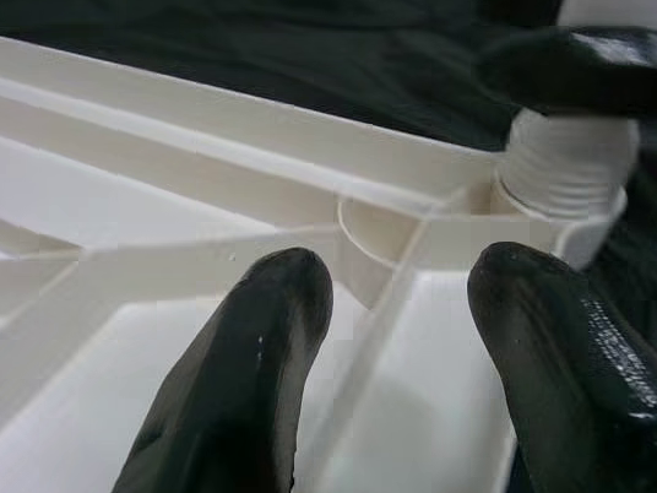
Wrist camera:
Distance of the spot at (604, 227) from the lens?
The distance from the camera to the spot at (604, 227) is 7.7in.
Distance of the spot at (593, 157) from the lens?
The distance from the camera to the spot at (593, 157) is 6.8in.
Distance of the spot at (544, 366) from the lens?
The distance from the camera to the spot at (544, 366) is 2.7in.
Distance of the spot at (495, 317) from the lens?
The distance from the camera to the spot at (495, 317) is 3.4in.
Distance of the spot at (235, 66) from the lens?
The distance from the camera to the spot at (235, 66) is 13.4in.
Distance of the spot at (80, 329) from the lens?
The distance from the camera to the spot at (80, 329) is 7.2in.
